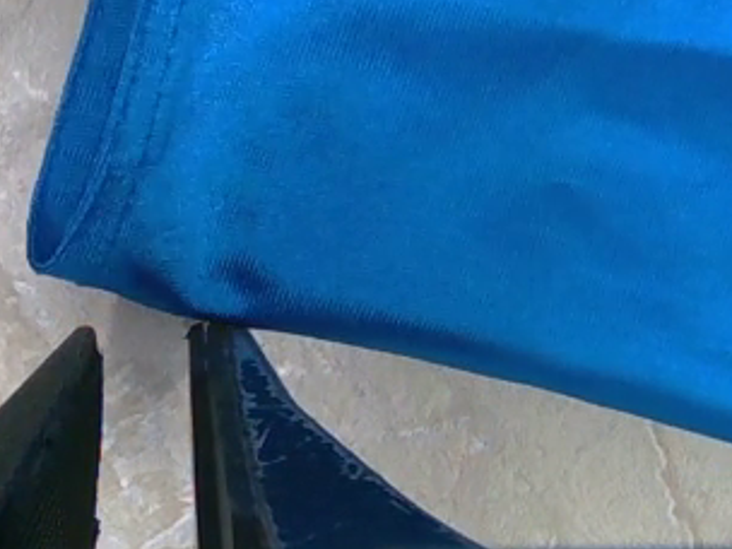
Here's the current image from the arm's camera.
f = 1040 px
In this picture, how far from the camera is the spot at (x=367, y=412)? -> Around 166 millimeters.
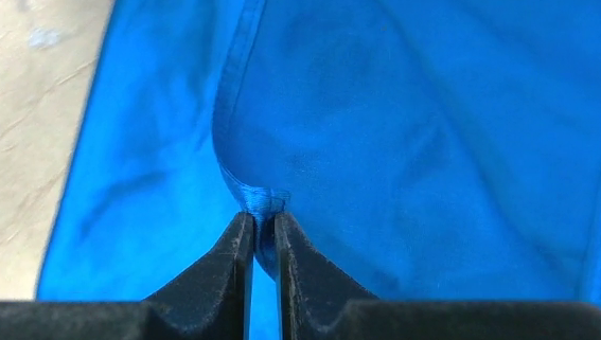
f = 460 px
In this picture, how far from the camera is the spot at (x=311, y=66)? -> Around 204 millimeters.
